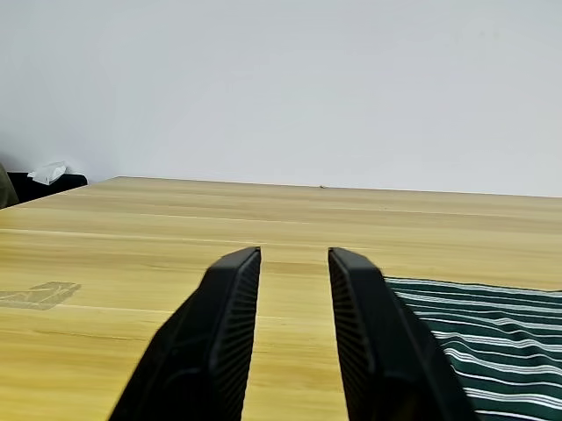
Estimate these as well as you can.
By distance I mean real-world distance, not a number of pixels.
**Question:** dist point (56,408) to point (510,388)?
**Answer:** The estimated distance from point (510,388) to point (56,408) is 0.344 m.

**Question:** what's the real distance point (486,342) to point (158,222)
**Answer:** Point (486,342) and point (158,222) sit about 0.503 m from each other.

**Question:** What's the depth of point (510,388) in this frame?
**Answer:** From where the picture was taken, point (510,388) is about 0.209 m away.

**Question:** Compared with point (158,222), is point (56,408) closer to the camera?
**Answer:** yes

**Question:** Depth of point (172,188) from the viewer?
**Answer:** The picture puts point (172,188) at a depth of 0.692 m.

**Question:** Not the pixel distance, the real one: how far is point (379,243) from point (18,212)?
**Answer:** The real-world distance between point (379,243) and point (18,212) is approximately 0.679 m.

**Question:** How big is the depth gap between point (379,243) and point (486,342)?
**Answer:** The depth of point (379,243) exceeds that of point (486,342) by 0.207 m.

